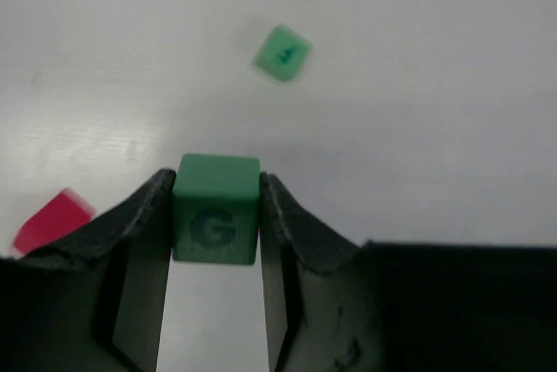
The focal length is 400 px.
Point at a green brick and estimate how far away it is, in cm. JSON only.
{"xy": [216, 193], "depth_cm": 12.6}
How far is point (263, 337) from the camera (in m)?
0.310
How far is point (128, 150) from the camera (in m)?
0.299
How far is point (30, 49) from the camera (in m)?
0.291
